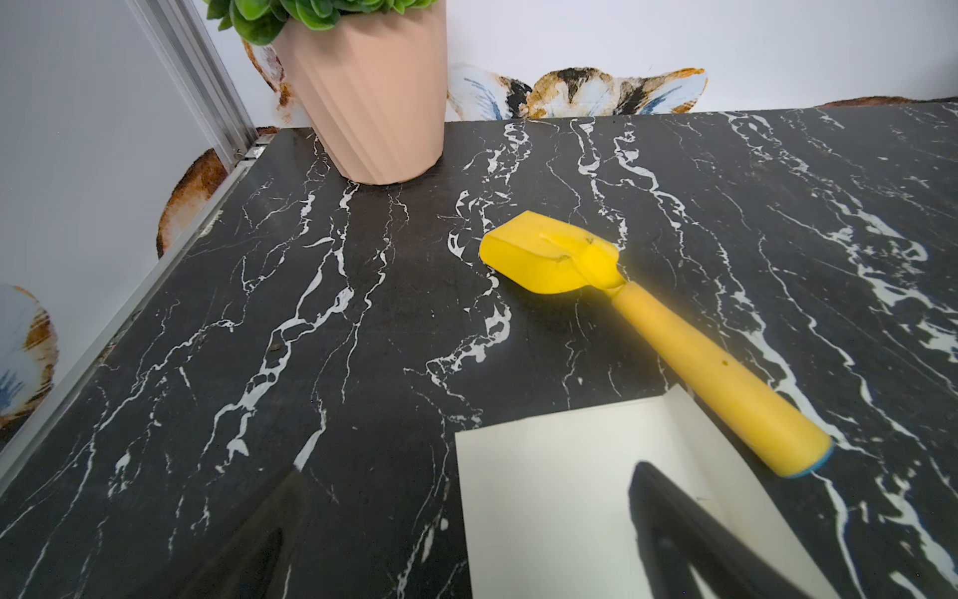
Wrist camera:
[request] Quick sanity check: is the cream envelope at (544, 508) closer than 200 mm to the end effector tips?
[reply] yes
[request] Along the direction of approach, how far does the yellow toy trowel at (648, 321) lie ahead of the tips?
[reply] about 86 mm
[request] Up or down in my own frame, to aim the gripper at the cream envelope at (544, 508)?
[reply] down
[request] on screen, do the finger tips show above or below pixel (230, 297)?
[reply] below
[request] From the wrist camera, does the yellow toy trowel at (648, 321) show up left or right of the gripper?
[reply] right
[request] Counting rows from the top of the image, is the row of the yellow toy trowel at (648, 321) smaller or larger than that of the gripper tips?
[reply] smaller
